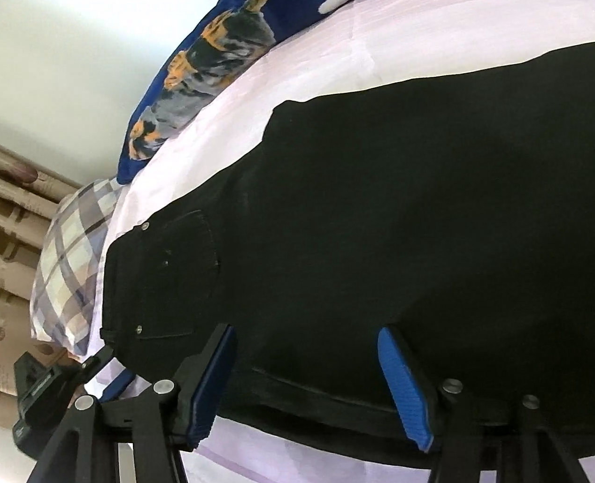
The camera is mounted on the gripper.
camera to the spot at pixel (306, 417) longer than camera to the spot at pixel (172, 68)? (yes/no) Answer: no
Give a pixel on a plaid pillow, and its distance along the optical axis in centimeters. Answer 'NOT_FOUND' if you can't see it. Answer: (68, 255), 57.8 centimetres
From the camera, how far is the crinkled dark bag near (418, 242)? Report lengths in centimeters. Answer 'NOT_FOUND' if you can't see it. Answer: NOT_FOUND
